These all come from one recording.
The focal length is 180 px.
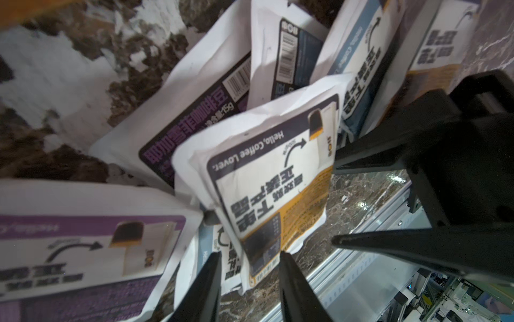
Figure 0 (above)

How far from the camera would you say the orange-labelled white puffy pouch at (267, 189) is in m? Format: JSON {"estimate_m": 0.088}
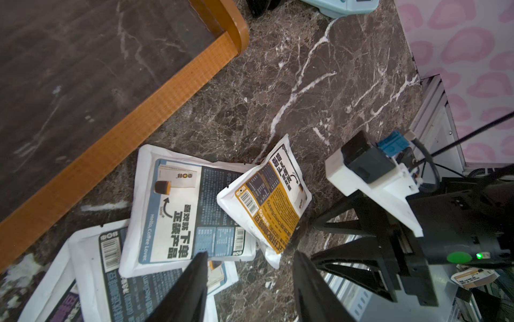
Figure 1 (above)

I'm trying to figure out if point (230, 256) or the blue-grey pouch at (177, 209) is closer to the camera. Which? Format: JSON {"estimate": "blue-grey pouch at (177, 209)"}
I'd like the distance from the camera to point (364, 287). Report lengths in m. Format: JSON {"estimate_m": 0.184}
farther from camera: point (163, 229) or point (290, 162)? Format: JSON {"estimate": "point (290, 162)"}
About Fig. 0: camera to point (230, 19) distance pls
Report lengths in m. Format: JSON {"estimate_m": 0.085}
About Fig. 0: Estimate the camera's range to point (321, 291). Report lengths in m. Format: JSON {"estimate_m": 0.276}
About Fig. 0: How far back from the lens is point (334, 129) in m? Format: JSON {"estimate_m": 0.102}
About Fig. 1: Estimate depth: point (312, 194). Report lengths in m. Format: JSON {"estimate_m": 0.254}
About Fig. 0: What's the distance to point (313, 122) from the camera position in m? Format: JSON {"estimate_m": 0.090}
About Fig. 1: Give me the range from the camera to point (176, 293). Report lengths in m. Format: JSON {"estimate_m": 0.068}
